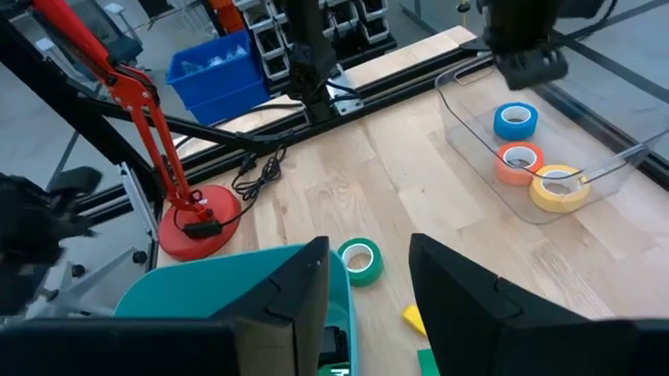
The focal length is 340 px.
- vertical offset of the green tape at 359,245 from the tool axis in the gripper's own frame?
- Down by 17.9 cm.
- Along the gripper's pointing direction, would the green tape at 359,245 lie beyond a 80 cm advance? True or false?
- False.
